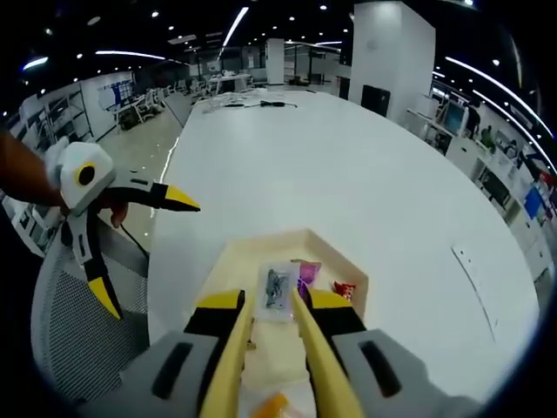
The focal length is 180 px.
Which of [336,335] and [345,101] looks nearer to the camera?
[336,335]

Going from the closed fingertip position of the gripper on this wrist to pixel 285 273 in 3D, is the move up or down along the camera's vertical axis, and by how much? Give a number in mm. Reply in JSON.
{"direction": "down", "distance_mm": 25}

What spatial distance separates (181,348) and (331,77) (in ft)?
20.82

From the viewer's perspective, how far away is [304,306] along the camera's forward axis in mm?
84

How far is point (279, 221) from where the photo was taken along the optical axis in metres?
0.32

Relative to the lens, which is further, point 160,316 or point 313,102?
point 313,102

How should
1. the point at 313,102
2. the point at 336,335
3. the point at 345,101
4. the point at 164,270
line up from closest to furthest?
the point at 336,335 → the point at 164,270 → the point at 313,102 → the point at 345,101

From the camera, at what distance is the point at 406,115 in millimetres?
1842

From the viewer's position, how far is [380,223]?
1.029 ft

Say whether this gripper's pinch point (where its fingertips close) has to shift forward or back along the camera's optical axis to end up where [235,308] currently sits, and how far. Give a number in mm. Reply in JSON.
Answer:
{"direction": "back", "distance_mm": 48}

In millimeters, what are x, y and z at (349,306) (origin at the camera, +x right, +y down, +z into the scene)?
(37, 48, 78)

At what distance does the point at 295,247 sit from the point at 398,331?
20.6 centimetres

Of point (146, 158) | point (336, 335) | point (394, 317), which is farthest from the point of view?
point (146, 158)

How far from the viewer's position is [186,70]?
13.411 ft

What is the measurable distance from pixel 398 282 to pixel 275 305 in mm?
195

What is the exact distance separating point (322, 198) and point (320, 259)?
14.7cm

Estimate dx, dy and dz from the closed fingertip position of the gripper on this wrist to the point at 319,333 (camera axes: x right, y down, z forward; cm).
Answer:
(0.7, -0.6, -6.6)

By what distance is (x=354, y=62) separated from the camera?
6.898 feet

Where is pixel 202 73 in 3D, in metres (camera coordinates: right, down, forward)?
(-2.371, -4.430, 4.320)

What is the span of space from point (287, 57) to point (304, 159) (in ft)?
20.44

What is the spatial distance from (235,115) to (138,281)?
2.663 ft

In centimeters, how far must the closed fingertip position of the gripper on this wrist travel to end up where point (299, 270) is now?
10.0

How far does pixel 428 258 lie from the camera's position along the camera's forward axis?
249 mm

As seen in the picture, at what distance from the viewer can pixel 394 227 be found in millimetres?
304

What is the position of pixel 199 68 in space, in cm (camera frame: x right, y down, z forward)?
(-243.8, -456.5, 415.7)

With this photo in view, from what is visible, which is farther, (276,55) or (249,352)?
(276,55)

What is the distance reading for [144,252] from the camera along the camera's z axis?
26.1 centimetres
